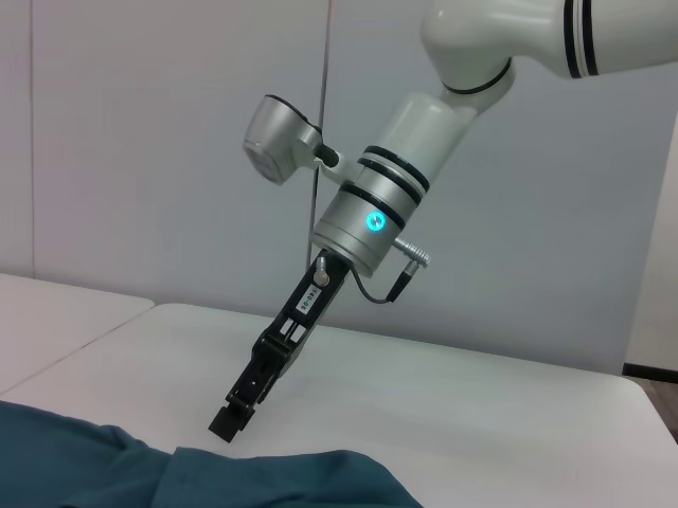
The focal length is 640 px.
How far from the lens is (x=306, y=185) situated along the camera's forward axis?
797 mm

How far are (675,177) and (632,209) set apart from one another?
76.48 inches

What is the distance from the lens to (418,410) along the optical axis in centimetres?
61.0

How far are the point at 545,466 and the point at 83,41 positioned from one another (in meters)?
0.715

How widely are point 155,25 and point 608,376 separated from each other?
2.223 feet

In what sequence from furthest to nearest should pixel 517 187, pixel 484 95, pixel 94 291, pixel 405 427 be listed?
1. pixel 94 291
2. pixel 517 187
3. pixel 405 427
4. pixel 484 95

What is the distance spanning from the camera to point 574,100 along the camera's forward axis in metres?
0.716

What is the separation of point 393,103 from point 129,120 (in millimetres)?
336

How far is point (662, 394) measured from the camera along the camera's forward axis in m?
2.567

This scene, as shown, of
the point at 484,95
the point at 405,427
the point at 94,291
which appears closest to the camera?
the point at 484,95

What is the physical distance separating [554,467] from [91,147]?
26.14 inches

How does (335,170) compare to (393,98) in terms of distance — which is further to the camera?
(393,98)

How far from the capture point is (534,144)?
2.411 feet

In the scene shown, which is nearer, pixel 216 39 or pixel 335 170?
pixel 335 170

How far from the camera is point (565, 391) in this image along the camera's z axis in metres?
0.687

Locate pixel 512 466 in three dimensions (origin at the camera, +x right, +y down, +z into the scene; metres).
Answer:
(0.146, 0.168, 0.526)

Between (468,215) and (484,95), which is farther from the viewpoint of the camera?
(468,215)

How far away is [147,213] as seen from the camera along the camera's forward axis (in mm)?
849

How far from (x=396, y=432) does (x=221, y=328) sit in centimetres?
29.3

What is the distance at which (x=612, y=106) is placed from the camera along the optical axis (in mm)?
710

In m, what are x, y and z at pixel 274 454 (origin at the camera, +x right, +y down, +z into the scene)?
(-0.045, 0.155, 0.510)

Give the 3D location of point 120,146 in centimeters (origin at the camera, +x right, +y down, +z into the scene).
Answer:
(-27.2, -14.4, 83.6)

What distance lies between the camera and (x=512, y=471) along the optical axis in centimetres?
51.9
